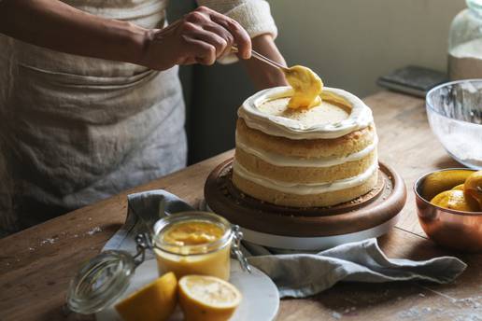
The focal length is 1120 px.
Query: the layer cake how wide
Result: 0.6 ft.
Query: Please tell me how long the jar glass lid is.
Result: 0.3 ft.
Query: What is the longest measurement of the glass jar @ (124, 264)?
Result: 0.7 ft.
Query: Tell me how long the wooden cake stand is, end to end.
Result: 0.8 ft.
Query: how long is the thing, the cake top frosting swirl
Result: 0.6 ft.
